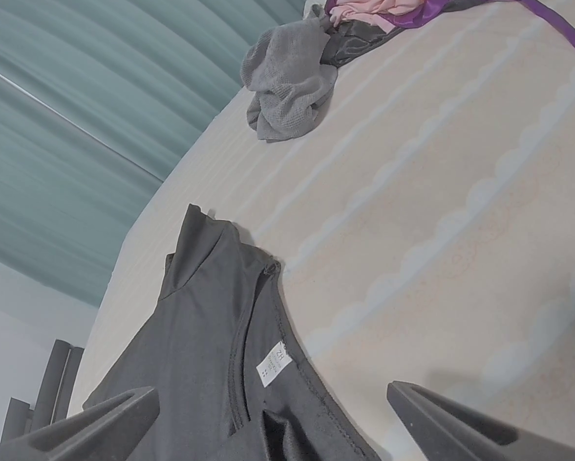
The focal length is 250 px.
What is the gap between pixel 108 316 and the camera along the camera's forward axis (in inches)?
26.86

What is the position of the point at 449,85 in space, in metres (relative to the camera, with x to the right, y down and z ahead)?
(0.151, -0.137, 0.201)

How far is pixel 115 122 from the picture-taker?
1.312 m

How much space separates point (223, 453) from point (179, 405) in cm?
10.4

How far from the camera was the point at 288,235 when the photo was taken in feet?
0.801

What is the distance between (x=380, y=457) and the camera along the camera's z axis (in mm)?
93

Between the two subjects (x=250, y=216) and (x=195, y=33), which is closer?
(x=250, y=216)

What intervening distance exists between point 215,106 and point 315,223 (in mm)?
1483

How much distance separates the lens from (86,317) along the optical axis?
2027mm

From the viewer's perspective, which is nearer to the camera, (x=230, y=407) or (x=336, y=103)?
(x=230, y=407)

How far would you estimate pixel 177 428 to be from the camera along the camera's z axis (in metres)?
0.188

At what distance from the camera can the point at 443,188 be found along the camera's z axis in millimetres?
157

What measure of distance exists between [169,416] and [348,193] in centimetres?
28.6

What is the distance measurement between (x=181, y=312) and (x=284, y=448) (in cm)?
23.2

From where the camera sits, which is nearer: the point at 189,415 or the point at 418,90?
the point at 189,415

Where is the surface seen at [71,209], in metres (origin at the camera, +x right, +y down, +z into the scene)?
(-1.631, -0.210, 1.539)

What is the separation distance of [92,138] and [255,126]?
149.2 cm

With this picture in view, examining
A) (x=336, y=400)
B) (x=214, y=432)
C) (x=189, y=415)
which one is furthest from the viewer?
(x=189, y=415)

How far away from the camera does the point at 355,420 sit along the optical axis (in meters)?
0.114

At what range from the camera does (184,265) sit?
35.5 cm

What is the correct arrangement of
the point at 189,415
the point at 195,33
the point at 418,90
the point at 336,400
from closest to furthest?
the point at 336,400, the point at 189,415, the point at 418,90, the point at 195,33

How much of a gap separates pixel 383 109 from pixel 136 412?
30.7 centimetres

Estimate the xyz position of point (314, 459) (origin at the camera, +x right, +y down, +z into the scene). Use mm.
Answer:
(18, 126, 107)
